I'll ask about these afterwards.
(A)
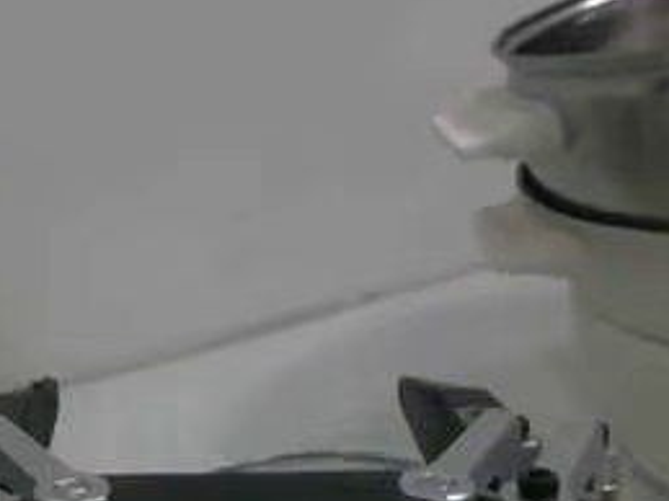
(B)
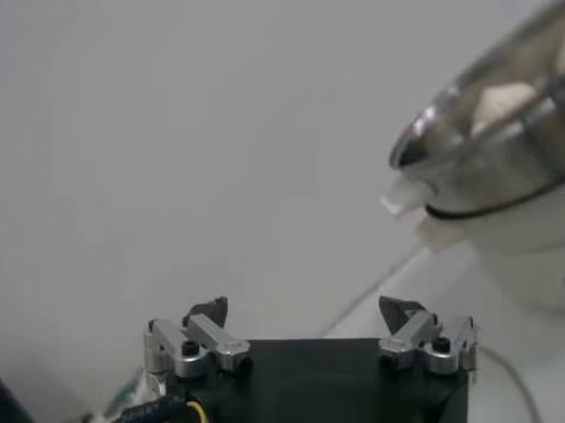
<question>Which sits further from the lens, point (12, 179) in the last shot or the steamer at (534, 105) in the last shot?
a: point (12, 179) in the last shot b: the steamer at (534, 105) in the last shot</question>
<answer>a</answer>
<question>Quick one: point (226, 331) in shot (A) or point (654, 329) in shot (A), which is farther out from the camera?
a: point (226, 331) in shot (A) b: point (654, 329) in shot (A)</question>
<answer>a</answer>
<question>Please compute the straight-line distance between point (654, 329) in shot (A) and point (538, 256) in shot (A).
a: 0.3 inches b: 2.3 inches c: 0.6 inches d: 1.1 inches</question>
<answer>b</answer>
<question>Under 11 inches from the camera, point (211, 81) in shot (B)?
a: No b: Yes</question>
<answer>a</answer>
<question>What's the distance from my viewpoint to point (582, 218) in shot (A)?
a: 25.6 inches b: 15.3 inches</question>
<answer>b</answer>
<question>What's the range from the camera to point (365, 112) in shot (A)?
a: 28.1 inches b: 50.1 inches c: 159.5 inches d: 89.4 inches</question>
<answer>a</answer>
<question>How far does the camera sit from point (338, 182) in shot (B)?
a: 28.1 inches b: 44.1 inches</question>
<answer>a</answer>
